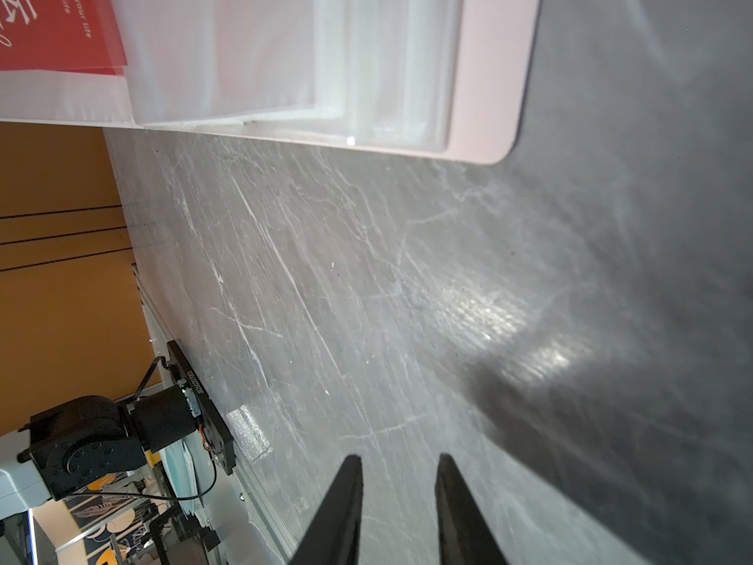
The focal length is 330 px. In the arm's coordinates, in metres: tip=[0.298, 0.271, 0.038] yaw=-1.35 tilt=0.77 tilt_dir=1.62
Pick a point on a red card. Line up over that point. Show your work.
Red card: at (12, 45)
Spot straight below the gripper: (452, 423)
Gap right in the picture ~ -0.300 m
Gap up in the picture ~ 0.141 m
Picture right, in the arm's axes = (cos(yaw), sin(yaw)) = (cos(-1.35), sin(-1.35)) = (0.219, -0.976)
Picture up, in the arm's axes = (-sin(yaw), cos(yaw)) = (0.976, 0.219)
Move = gap right * picture right + gap up * picture up = -0.300 * (0.219, -0.976) + 0.141 * (0.976, 0.219) = (0.072, 0.324) m
Target = tip + move = (0.298, 0.271) + (0.072, 0.324) = (0.370, 0.595) m
Length of the move = sqrt(0.072**2 + 0.324**2) = 0.332 m
Lined up before moving (within 0.02 m)? 0.332 >= 0.02, so no
